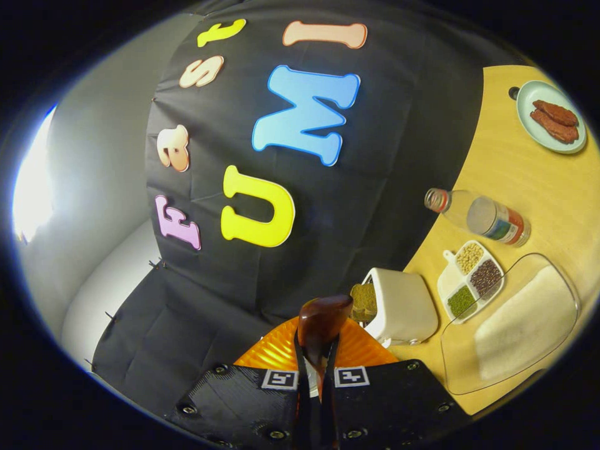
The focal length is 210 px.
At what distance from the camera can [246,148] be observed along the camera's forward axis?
0.64 metres

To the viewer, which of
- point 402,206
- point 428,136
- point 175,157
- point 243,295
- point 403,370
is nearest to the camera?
point 403,370

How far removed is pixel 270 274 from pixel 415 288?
0.61 meters

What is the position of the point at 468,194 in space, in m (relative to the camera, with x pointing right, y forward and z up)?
(0.217, 0.192, 0.047)

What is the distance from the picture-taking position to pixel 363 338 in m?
0.10

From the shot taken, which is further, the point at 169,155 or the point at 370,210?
the point at 169,155

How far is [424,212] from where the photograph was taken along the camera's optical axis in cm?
55.7

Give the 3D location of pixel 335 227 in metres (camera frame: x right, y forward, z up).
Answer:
(0.121, 0.675, -0.008)

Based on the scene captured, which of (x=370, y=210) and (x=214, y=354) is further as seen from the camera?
(x=214, y=354)

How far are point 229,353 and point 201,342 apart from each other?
0.691 ft

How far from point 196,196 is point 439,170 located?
92.1 centimetres

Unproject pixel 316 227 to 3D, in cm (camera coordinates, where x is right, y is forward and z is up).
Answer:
(5.7, 69.6, -0.9)

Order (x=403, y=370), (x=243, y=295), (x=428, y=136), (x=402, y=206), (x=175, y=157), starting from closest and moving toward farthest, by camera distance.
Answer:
1. (x=403, y=370)
2. (x=428, y=136)
3. (x=402, y=206)
4. (x=175, y=157)
5. (x=243, y=295)

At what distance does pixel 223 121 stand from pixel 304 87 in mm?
323

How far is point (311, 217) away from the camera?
68.6 cm

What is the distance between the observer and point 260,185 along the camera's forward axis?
0.69 m

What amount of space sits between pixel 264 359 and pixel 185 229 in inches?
39.18

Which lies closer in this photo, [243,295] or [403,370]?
[403,370]

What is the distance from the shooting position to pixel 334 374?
0.214 feet

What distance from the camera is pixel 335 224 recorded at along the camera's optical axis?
0.67 m

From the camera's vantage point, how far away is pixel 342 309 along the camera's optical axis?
9.4cm

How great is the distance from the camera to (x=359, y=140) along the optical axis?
51.9cm

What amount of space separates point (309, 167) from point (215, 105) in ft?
1.53
